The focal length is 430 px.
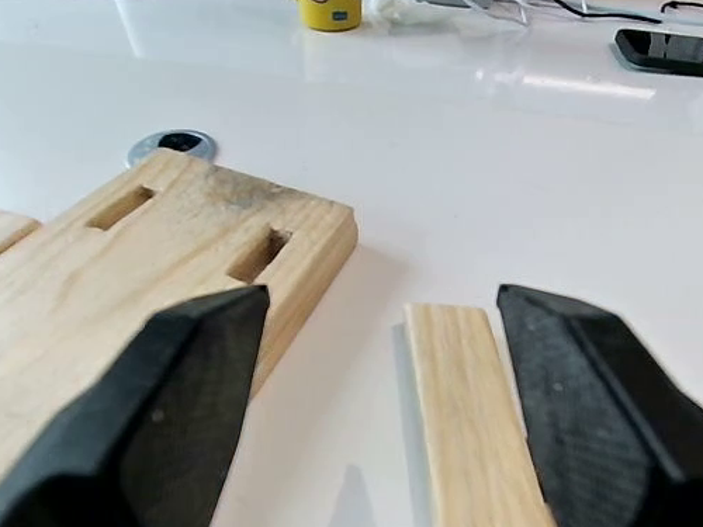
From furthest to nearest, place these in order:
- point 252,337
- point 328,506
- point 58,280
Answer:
point 58,280 > point 328,506 > point 252,337

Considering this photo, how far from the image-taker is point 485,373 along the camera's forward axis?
0.530 feet

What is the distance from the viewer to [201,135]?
33.1cm

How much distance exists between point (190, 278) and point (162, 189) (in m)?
0.073

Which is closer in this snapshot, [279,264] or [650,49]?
[279,264]

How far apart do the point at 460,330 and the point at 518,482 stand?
0.063m

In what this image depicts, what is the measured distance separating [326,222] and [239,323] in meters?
0.134

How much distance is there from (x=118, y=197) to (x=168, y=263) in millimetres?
61

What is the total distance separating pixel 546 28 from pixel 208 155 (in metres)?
0.414

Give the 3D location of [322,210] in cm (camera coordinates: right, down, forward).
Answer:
(-1.4, -2.7, 21.9)

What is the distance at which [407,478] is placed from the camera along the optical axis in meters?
0.152

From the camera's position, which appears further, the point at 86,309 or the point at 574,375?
the point at 86,309

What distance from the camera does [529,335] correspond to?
8.0 cm

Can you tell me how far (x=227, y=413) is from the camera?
0.078m

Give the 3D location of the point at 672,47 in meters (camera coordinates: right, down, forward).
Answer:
(0.329, -0.222, 0.431)

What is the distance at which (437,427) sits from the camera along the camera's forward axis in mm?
146

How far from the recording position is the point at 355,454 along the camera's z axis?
15.9cm

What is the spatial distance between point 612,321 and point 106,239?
0.215m

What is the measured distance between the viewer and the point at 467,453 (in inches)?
5.46

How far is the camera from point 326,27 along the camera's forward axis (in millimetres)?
476

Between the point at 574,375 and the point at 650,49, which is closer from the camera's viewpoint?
the point at 574,375

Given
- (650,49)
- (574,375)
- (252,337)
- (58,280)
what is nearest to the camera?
(574,375)

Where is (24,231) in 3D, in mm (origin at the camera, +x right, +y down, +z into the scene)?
(-163, -16, 222)
